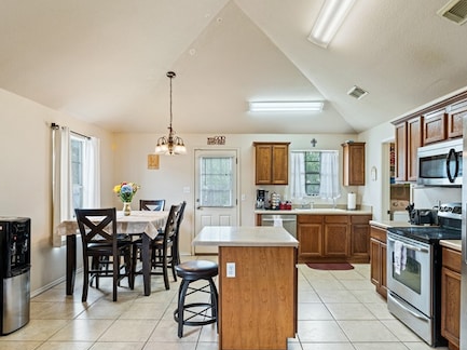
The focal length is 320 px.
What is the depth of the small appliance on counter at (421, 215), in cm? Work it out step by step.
Opposite edges: (406, 209), (437, 213)
Real size ≈ 34.2 cm
Apparent size = √((437 − 406)² + (213 − 209)²) = 31 px
Depth = focal length × real size ÷ apparent size = 320 × 34.2 ÷ 31 = 353.0 cm
